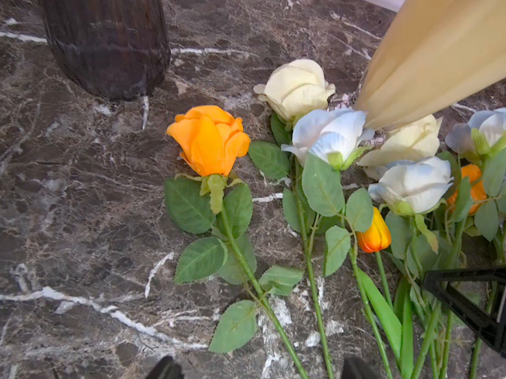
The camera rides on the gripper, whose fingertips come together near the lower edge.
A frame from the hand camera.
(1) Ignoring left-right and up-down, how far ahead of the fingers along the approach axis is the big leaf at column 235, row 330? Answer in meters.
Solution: 0.121 m.
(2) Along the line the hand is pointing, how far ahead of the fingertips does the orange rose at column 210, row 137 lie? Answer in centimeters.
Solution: 18.2 cm.
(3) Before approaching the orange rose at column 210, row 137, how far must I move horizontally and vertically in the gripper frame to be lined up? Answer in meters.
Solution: Left 0.044 m, up 0.033 m.
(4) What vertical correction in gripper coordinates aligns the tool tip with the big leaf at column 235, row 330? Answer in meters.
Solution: Down 0.118 m.
